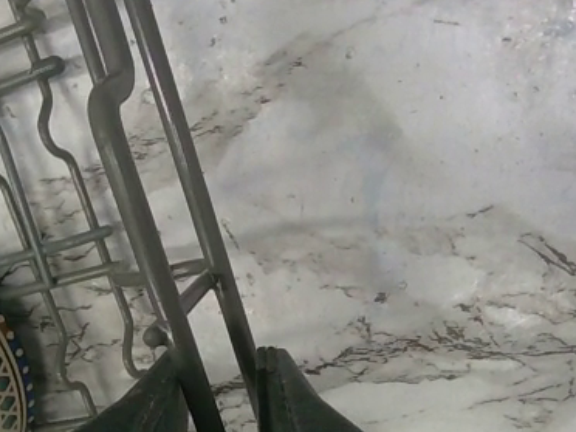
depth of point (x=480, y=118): 19.0 cm
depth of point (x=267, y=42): 19.5 cm
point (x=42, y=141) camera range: 21.4 cm
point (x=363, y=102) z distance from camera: 19.5 cm
